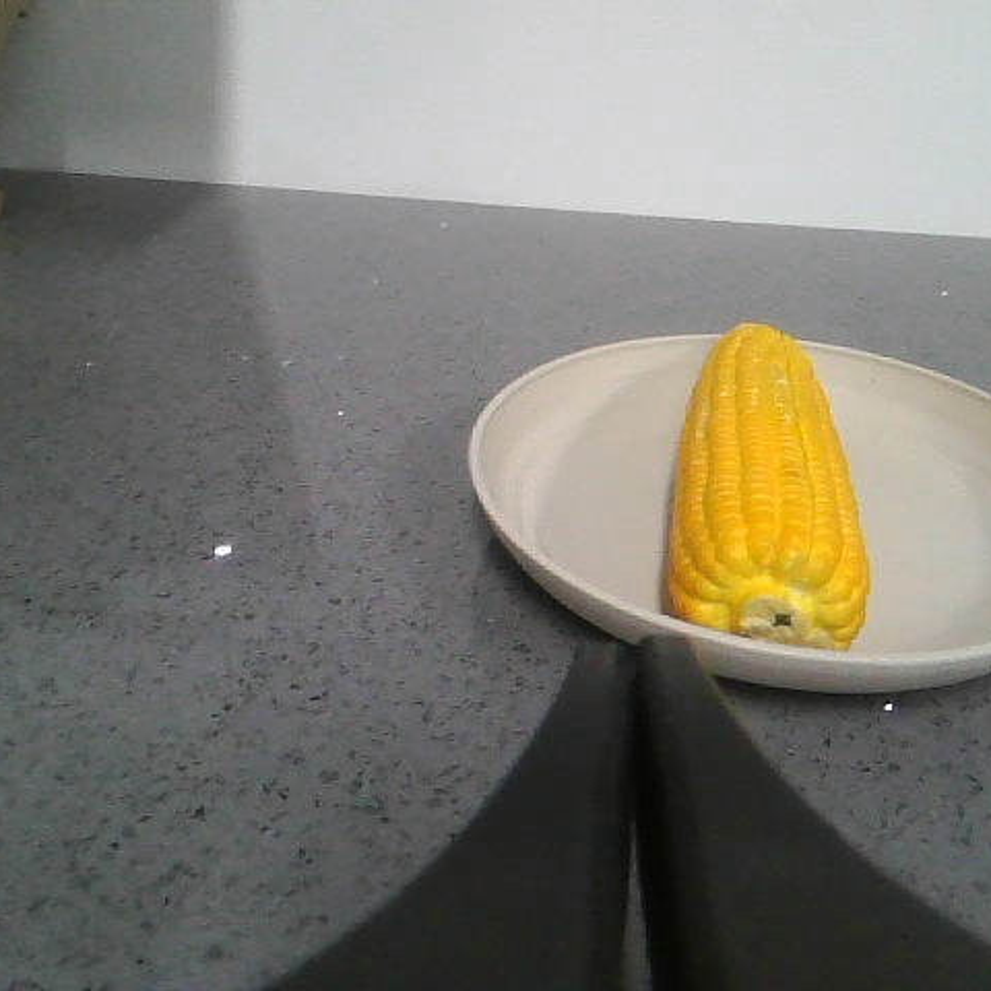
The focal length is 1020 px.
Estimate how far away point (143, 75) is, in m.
0.617
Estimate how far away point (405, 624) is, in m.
0.276
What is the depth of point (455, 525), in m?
0.319
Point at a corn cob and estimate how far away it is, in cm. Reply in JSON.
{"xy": [764, 552], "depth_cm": 23.8}
